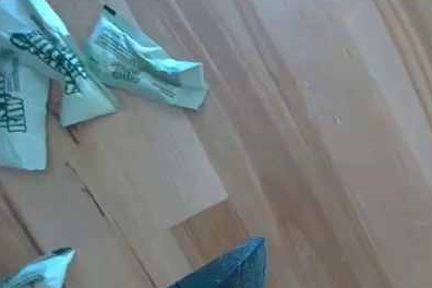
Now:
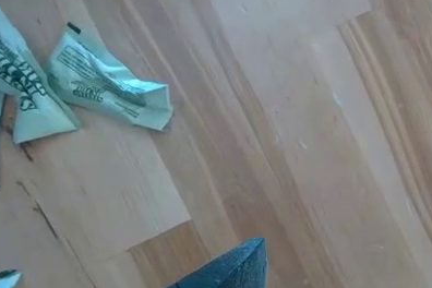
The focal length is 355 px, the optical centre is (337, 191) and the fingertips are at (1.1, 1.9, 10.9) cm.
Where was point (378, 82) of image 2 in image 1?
[414, 51]
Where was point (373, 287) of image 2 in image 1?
[411, 264]
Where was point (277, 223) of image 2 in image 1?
[313, 200]
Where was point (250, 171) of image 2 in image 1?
[285, 149]
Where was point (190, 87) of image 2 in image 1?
[222, 65]
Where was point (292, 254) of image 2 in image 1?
[329, 231]
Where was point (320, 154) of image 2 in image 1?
[355, 129]
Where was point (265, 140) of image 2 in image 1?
[299, 116]
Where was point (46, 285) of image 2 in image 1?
[98, 262]
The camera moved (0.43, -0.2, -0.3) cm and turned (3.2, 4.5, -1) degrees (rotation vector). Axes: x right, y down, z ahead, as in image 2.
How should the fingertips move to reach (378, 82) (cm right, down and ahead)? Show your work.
In image 1: (414, 51)
Lens distortion: small
Corrected for the turn = (414, 51) rotated by (-3.2, -4.5, 1) degrees = (386, 76)
Shift in x = 386 − 378 = 8 px, too small to triangulate
Depth by eye ≈ 18.2 cm
Right of the camera = (x − centre x) × depth / focal length = (378 − 337) × 18.2 / 355 = 2.1 cm
Down from the camera = (y − centre y) × depth / focal length = (82 − 191) × 18.2 / 355 = -5.6 cm
Offset = (right, down, depth) − fingertips = (2.1, -5.6, 18.2) − (1.1, 1.9, 10.9) = (1.0, -7.5, 7.3) cm
If I closed now, would that point be between the fingertips? no
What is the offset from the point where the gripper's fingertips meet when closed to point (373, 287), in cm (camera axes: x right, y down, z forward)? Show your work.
In image 1: (411, 264)
Lens distortion: small
Corrected for the turn = (411, 264) rotated by (-3.2, -4.5, 1) degrees = (382, 285)
Shift in x = 382 − 373 = 9 px, too small to triangulate
Depth by eye ≈ 17.6 cm
Right of the camera = (x − centre x) × depth / focal length = (373 − 337) × 17.6 / 355 = 1.8 cm
Down from the camera = (y − centre y) × depth / focal length = (287 − 191) × 17.6 / 355 = 4.8 cm
Offset = (right, down, depth) − fingertips = (1.8, 4.8, 17.6) − (1.1, 1.9, 10.9) = (0.7, 2.9, 6.7) cm
If I closed now, would that point be between the fingertips? no
